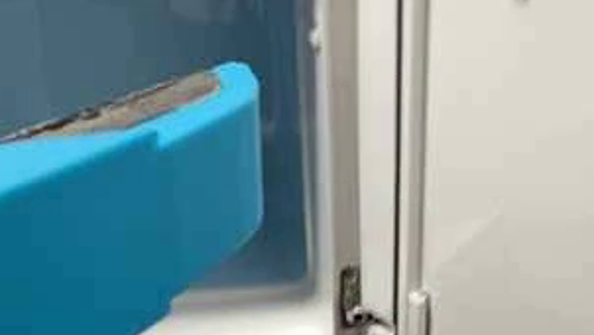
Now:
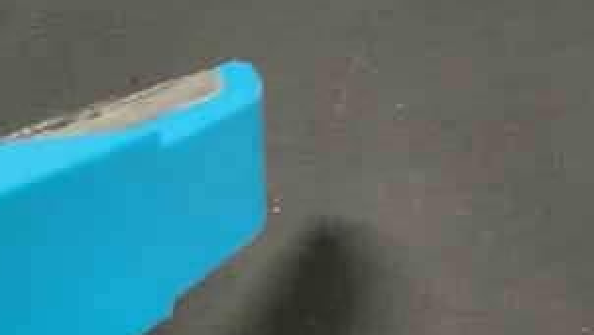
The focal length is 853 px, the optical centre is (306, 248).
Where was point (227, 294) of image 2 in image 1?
out of view
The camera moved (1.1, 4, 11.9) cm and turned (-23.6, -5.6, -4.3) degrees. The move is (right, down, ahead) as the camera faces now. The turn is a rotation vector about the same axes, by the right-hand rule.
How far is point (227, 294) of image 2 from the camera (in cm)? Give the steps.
Match in image 1: out of view, so can't triangulate
Depth ~ 20.2 cm
